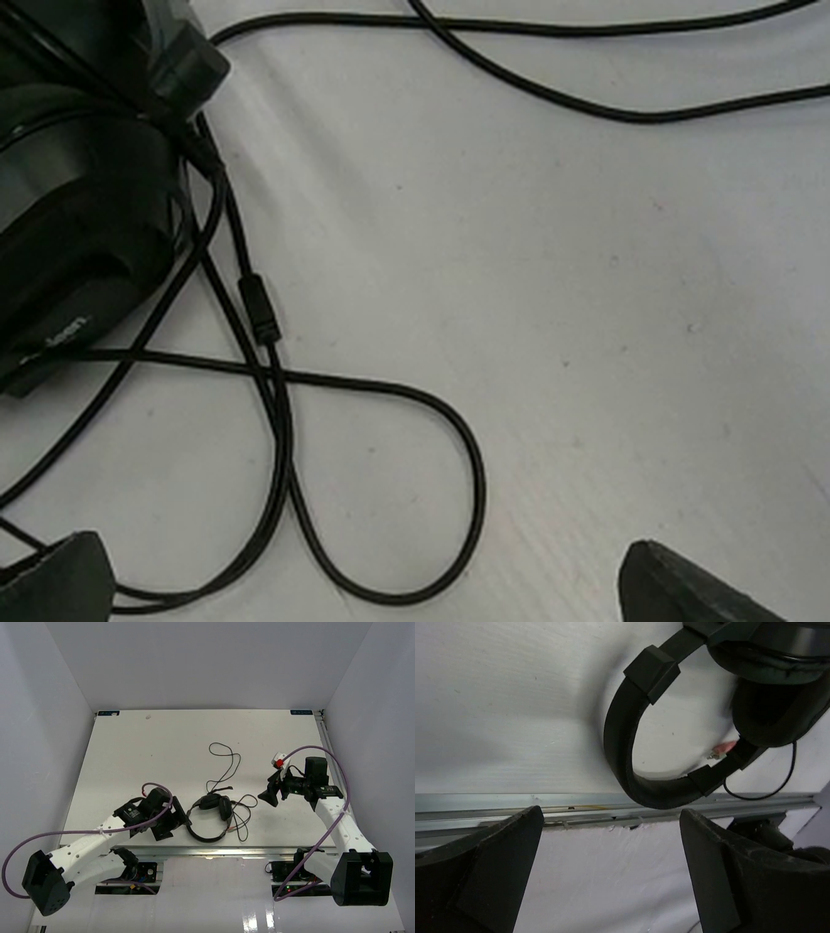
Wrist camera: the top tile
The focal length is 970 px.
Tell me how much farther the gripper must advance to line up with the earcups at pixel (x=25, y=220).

109 millimeters

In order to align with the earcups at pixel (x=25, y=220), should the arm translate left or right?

Left

